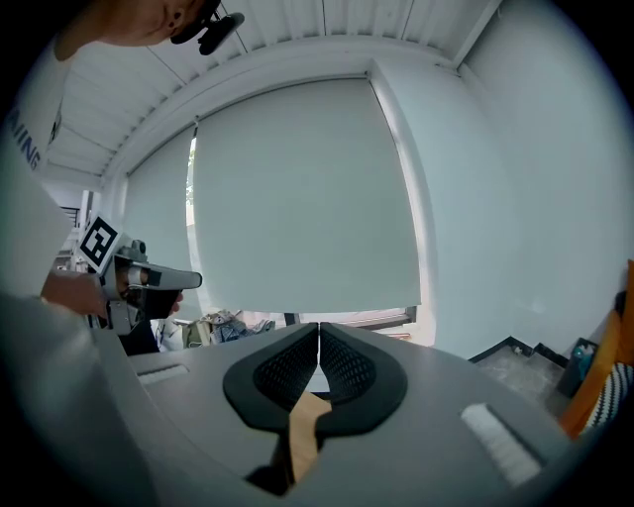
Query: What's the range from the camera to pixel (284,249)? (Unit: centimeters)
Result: I'd estimate 96.2 cm.
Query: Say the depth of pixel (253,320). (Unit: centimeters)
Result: The depth is 112.4 cm.
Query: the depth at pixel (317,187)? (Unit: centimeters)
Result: Close to 92.0 cm.
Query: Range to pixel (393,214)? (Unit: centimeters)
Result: Approximately 85.5 cm.
